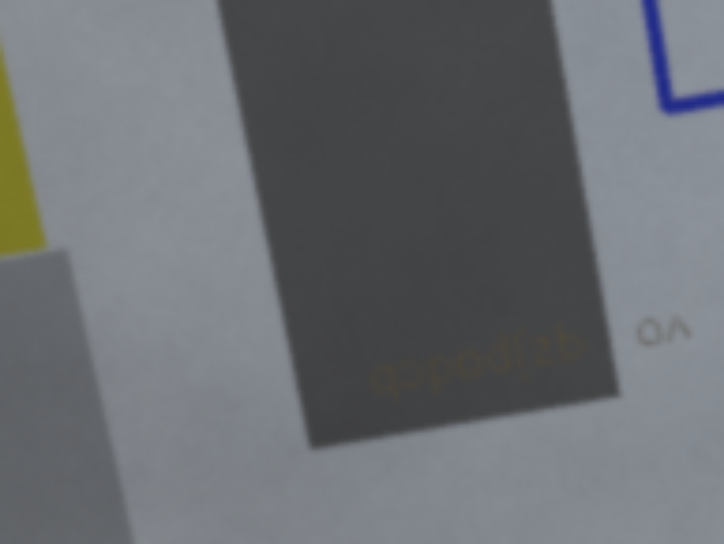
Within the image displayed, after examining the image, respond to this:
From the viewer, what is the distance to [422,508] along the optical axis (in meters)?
0.177

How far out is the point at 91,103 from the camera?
0.176m

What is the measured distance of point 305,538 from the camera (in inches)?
7.07

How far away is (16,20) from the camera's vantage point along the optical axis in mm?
176

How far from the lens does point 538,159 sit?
0.171m
